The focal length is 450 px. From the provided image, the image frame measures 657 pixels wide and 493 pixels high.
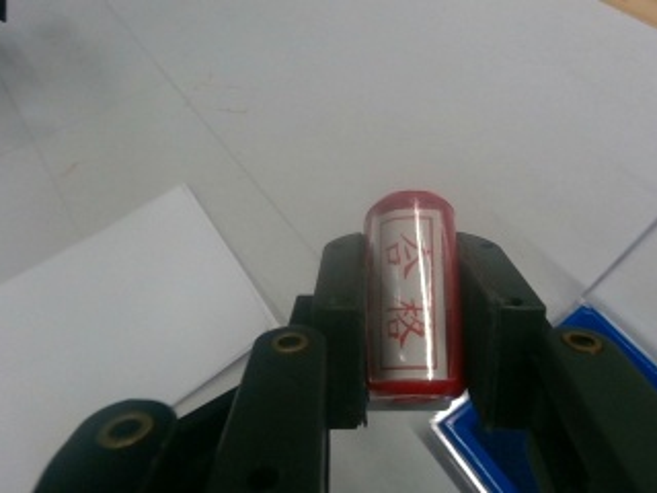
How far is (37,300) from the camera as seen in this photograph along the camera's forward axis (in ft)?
0.743

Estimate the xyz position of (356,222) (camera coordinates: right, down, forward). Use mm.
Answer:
(15, -12, 233)

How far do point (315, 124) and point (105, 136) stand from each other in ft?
0.430

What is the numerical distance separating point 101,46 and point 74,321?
0.743ft

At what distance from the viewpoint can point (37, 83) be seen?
1.065 ft

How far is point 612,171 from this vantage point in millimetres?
234

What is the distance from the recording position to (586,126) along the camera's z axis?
254mm

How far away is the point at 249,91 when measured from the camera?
299mm

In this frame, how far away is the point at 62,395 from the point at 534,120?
284 millimetres

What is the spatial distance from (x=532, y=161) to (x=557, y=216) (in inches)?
1.56

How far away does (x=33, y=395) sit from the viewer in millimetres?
201

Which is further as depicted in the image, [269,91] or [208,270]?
[269,91]

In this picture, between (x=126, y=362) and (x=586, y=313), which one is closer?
(x=586, y=313)

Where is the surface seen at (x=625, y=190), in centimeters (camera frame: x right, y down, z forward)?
(16.1, -3.1, 22.7)

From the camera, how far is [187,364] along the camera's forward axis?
0.652ft

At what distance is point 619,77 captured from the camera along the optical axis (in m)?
0.275

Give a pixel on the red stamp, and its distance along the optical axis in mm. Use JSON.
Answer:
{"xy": [413, 298], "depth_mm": 90}

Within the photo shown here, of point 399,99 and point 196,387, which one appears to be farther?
point 399,99
